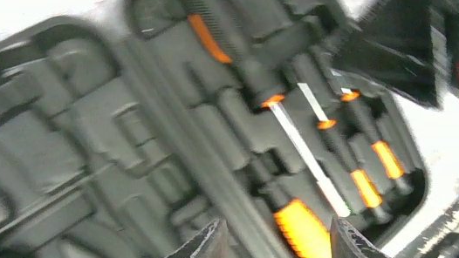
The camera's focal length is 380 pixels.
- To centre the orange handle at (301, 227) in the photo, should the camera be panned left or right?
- Right.
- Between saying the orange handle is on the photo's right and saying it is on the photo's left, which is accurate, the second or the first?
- The first.
